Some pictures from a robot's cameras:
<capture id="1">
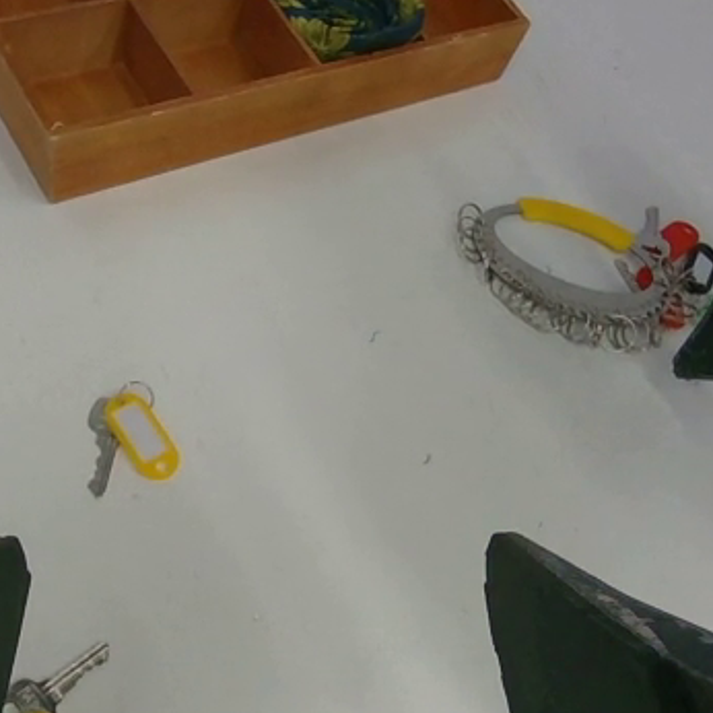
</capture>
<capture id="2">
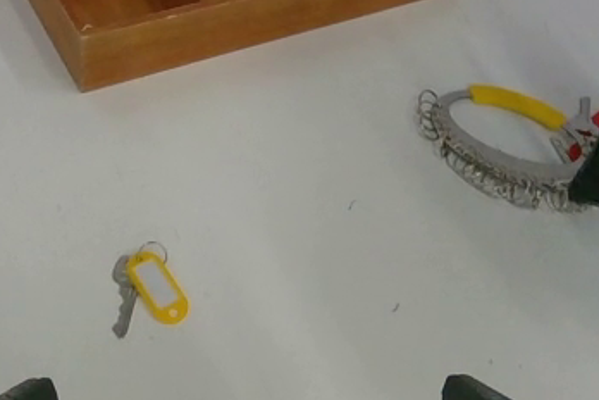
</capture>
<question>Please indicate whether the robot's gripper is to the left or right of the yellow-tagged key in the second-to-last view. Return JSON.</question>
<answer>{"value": "right"}</answer>
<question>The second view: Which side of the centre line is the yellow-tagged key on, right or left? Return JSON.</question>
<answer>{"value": "left"}</answer>
